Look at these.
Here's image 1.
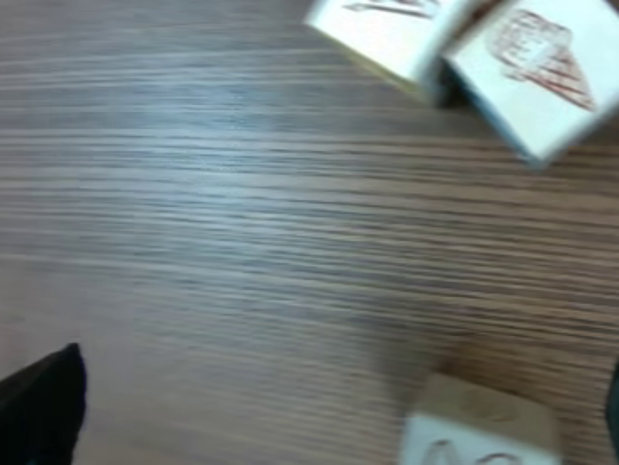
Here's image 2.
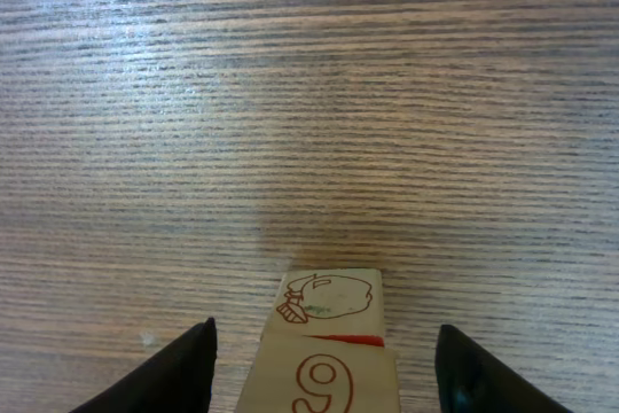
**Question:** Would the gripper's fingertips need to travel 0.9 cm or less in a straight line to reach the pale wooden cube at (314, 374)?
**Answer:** no

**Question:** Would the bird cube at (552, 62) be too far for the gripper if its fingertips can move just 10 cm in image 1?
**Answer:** no

